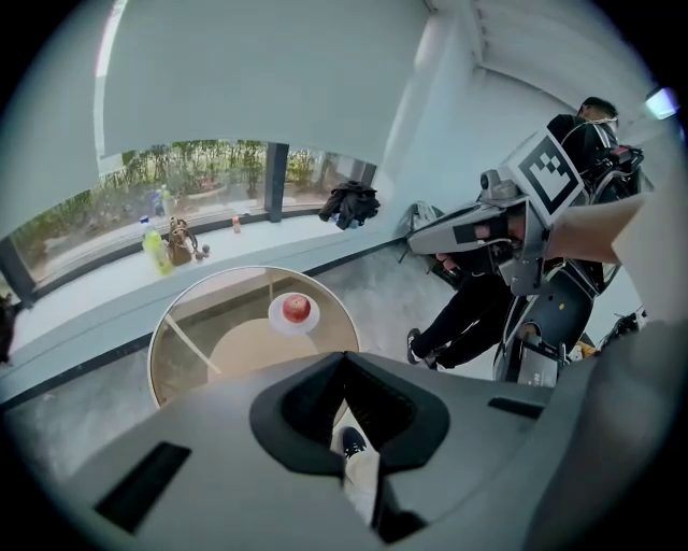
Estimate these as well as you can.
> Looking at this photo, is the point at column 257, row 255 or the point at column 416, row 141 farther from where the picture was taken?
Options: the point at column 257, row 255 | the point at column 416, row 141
the point at column 416, row 141
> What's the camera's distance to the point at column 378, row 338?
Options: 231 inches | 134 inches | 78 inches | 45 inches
45 inches
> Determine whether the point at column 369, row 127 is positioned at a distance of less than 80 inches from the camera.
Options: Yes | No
Yes
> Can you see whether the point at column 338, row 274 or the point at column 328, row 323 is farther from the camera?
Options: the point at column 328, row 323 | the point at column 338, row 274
the point at column 338, row 274
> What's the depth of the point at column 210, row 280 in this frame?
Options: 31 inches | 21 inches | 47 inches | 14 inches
21 inches
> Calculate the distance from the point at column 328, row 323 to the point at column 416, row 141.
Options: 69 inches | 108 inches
69 inches
